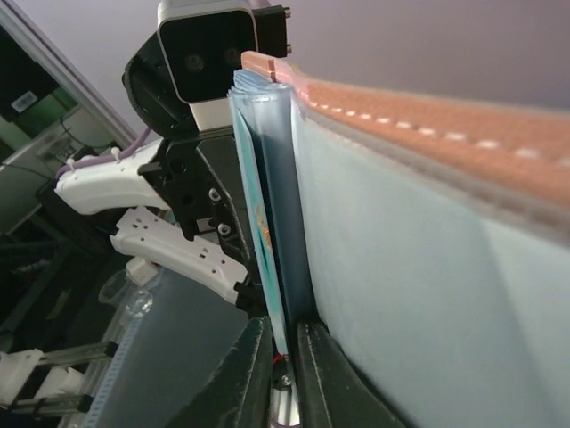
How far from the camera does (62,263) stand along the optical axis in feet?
11.095

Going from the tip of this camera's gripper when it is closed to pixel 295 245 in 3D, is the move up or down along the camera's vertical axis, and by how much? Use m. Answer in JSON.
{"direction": "up", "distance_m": 0.024}

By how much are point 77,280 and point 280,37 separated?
3.730 m

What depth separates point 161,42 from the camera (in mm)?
154

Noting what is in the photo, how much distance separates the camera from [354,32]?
0.549 metres

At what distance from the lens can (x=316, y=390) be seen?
6.1 cm

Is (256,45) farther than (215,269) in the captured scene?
No

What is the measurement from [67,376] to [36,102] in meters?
0.613

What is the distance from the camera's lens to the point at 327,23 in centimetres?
54.5

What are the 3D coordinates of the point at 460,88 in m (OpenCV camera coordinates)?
(0.299, -0.207, 0.585)

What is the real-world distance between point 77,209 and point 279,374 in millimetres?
359

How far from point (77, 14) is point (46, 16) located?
0.059 meters

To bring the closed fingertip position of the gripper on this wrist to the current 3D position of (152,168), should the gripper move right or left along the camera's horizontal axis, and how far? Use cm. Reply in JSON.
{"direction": "left", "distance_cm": 11.9}

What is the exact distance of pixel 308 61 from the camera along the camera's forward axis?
1.933 feet

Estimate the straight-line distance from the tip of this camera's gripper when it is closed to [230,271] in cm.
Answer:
39.0

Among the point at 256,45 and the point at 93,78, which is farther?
the point at 93,78

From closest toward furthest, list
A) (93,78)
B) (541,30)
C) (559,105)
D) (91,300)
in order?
(541,30) → (559,105) → (93,78) → (91,300)

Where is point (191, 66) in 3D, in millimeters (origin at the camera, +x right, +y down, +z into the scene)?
(-42, -67, 161)

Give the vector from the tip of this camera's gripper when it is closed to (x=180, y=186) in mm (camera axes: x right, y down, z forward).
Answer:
(-59, -48, 105)

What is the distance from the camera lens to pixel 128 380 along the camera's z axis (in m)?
0.696

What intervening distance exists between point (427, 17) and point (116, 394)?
87.0 cm

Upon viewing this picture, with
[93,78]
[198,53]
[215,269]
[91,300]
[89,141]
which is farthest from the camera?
[91,300]

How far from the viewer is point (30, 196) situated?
2.604ft

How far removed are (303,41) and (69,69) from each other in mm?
434

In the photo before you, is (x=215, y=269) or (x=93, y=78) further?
(x=93, y=78)

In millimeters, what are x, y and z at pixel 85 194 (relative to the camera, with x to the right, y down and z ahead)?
(-233, -20, 413)

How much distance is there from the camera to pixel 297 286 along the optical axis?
0.339 feet
